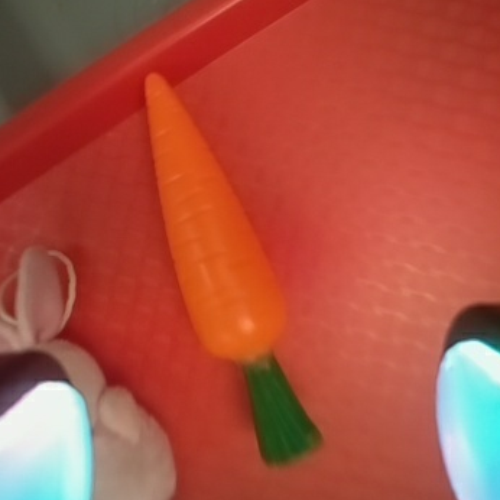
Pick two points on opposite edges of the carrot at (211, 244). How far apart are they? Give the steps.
Actual size ~ 13.2 cm
Endpoints: (146, 81), (296, 457)
Apparent size = sqrt((296 - 146)**2 + (457 - 81)**2) = 405 px
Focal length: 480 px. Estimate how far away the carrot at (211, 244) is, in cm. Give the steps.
Depth = focal length * actual size / apparent size = 480 * 13.2 / 405 = 15.6 cm
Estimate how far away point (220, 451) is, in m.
0.158
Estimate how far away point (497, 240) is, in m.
0.161
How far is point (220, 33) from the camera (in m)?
0.162
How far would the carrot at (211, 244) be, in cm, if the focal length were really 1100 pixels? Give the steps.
Depth = focal length * actual size / apparent size = 1100 * 13.2 / 405 = 35.9 cm
